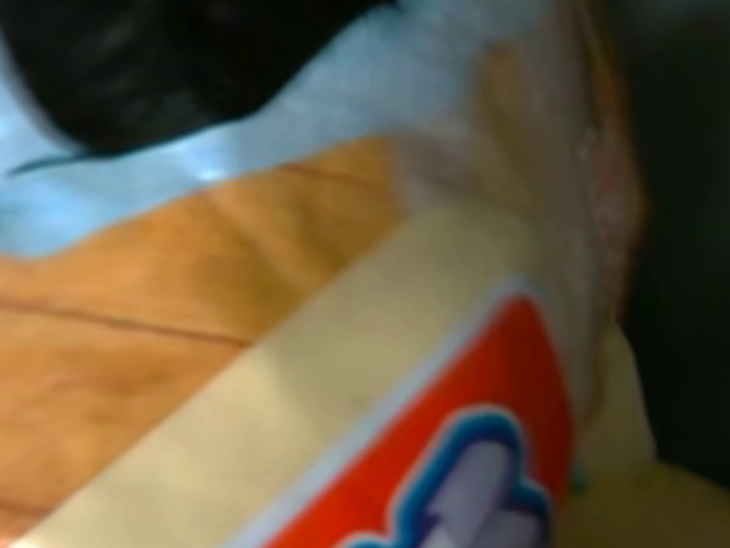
nearer to lens (the spot at (x=263, y=527) / the spot at (x=689, y=118)): the spot at (x=263, y=527)
the spot at (x=676, y=410) depth value: 130 mm
Euclidean the spot at (x=672, y=386)–the spot at (x=699, y=384): 6 mm
the spot at (x=672, y=386) camera depth: 129 mm
